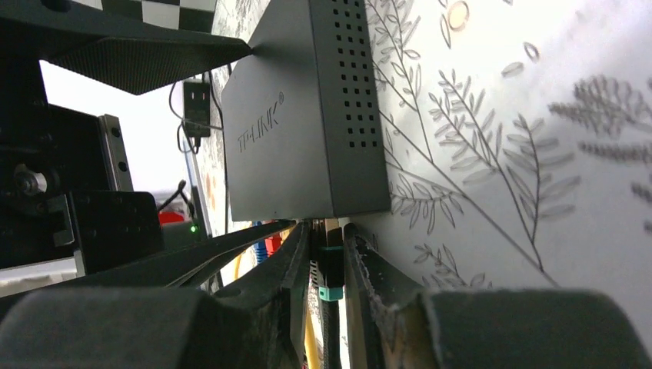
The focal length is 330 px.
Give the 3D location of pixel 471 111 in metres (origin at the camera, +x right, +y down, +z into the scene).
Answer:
(0.040, -0.021, 0.092)

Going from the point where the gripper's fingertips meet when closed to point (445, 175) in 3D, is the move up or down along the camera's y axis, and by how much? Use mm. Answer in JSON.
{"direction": "up", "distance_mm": 22}

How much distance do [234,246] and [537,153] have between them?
11.9 cm

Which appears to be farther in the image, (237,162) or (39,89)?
(237,162)

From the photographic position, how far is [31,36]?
12.8 cm

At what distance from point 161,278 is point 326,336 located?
7.0 cm

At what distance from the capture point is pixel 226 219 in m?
0.400

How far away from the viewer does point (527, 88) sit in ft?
0.256

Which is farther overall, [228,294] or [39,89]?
[39,89]

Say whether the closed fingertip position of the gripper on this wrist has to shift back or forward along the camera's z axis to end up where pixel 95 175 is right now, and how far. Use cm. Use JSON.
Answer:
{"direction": "forward", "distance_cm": 2.4}

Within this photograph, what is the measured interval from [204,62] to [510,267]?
16.8cm

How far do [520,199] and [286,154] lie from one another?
95mm

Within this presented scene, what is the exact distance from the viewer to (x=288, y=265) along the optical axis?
0.303 ft

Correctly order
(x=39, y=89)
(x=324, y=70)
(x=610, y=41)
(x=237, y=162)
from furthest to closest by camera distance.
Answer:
(x=237, y=162), (x=39, y=89), (x=324, y=70), (x=610, y=41)

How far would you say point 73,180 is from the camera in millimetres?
161

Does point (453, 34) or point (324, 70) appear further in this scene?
point (324, 70)

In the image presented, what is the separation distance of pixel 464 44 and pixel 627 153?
0.048 m

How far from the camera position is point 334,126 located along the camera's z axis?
12.0 centimetres

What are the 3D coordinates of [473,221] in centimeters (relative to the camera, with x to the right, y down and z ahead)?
(4.1, 0.9, 9.5)

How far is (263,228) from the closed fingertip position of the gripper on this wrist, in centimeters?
3.1

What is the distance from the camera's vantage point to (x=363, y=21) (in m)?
0.128

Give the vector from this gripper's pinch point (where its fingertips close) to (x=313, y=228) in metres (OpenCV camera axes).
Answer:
(-0.006, -0.001, -0.010)

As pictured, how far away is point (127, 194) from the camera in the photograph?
0.172 meters

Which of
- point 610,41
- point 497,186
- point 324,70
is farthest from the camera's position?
point 324,70

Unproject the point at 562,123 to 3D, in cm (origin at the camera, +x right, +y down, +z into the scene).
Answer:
(5.1, -1.4, 7.2)

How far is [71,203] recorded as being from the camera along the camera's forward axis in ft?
0.468

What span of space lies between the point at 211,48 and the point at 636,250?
0.176 meters
